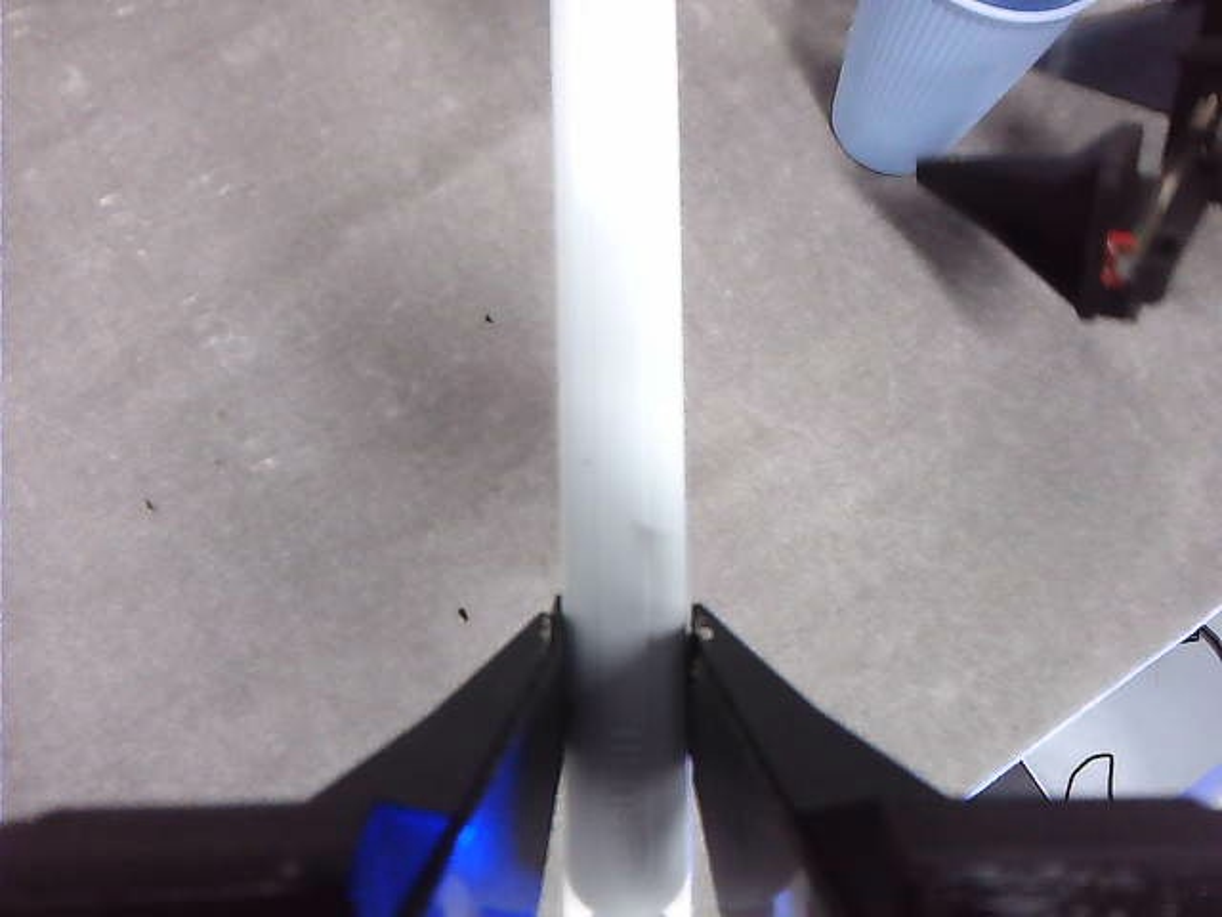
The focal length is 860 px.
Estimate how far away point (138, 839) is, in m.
0.054
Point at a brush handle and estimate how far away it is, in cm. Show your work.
Pixel: (617, 344)
Edge pixels: (557, 459), (685, 457)
Size in the image = √((685 - 557)² + (459 - 457)²) = 128 px
Real size ≈ 1.8 cm
Distance = focal length · real size / size in the image = 860 · 1.8 / 128 = 12.1 cm
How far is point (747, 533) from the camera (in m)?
0.339
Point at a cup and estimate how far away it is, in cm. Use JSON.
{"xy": [936, 86], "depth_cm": 33.4}
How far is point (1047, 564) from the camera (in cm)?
34.5
